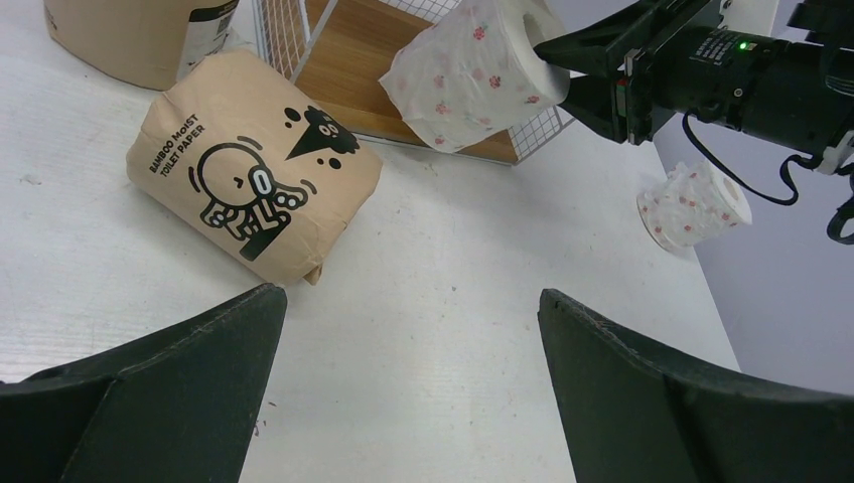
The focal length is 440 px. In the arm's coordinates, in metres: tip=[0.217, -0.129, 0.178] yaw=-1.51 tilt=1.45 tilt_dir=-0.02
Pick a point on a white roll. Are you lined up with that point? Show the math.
White roll: at (469, 83)
Where the gripper would land, going straight down: (258, 387)
Offset right in the picture ≈ 0.083 m
Offset up in the picture ≈ 0.225 m
Picture right, in the arm's axes = (cos(yaw), sin(yaw)) = (cos(-1.51), sin(-1.51)) = (0.061, -0.998)
Picture up, in the arm's axes = (-sin(yaw), cos(yaw)) = (0.998, 0.061)
Move = offset right × picture right + offset up × picture up = 0.083 × (0.061, -0.998) + 0.225 × (0.998, 0.061) = (0.230, -0.069) m
New position = tip + move = (0.217, -0.129) + (0.230, -0.069) = (0.447, -0.198) m
Length of the move = √(0.230² + (-0.069)²) = 0.240 m
Lined up (within 0.02 m)? 0.240 ≥ 0.02, so no
